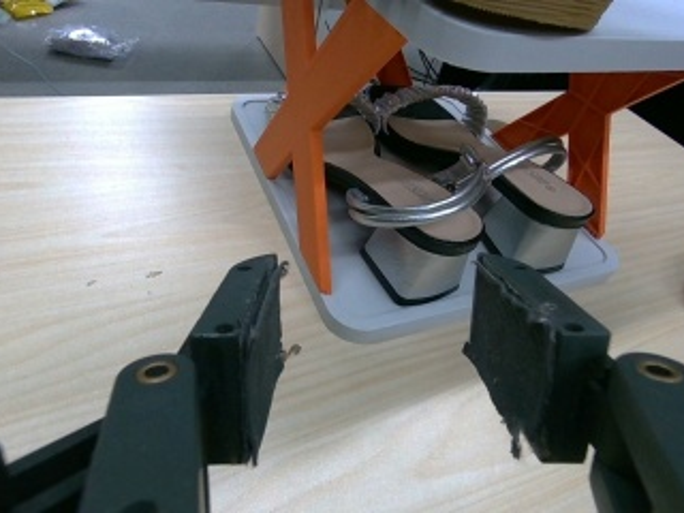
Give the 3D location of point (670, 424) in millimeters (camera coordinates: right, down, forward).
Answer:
(40, 20, 56)

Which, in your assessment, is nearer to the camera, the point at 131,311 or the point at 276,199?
the point at 131,311

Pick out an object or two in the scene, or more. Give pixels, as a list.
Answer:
- sandals (441, 197)

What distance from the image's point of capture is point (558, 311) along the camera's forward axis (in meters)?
0.08

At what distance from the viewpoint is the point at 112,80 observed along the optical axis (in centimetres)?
155.4

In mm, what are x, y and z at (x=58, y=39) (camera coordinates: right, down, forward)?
(-990, -759, 1604)

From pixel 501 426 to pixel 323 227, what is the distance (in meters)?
0.14

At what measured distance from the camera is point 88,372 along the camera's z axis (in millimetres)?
219

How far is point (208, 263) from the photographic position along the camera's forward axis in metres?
0.28

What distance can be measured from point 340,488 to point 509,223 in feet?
0.64

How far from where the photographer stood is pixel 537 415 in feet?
0.25

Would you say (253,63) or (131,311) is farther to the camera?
(253,63)

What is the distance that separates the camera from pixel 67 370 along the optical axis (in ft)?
0.71

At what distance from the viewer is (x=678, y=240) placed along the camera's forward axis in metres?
0.41

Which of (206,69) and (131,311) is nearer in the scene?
(131,311)

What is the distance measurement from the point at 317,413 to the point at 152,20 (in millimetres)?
2158

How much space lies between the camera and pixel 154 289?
0.854 feet

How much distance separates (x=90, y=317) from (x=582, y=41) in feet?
0.82
